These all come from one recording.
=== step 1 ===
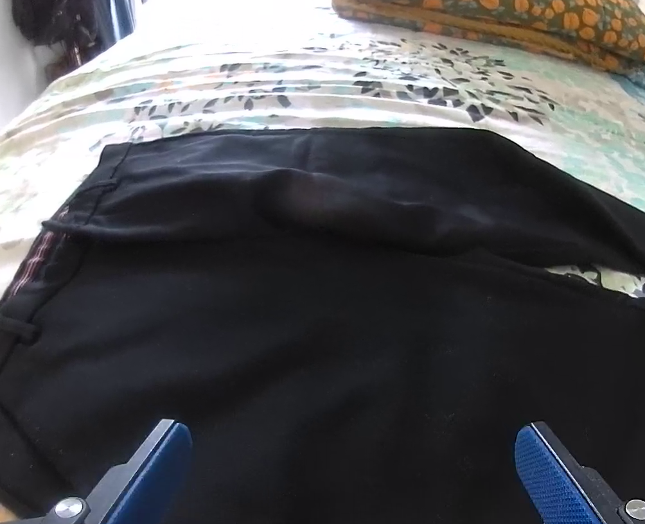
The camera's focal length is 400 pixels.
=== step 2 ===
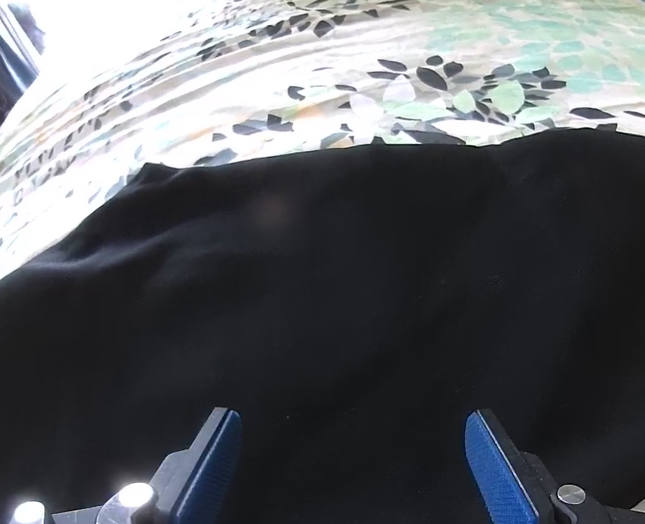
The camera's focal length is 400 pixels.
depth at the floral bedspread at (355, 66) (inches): 13
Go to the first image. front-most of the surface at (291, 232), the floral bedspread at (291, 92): surface at (291, 232)
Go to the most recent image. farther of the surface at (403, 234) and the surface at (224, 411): surface at (403, 234)
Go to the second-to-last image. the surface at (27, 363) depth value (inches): 7
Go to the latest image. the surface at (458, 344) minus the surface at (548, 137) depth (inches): -2
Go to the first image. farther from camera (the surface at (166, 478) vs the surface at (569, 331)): surface at (569, 331)
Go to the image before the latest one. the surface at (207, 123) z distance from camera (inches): 17
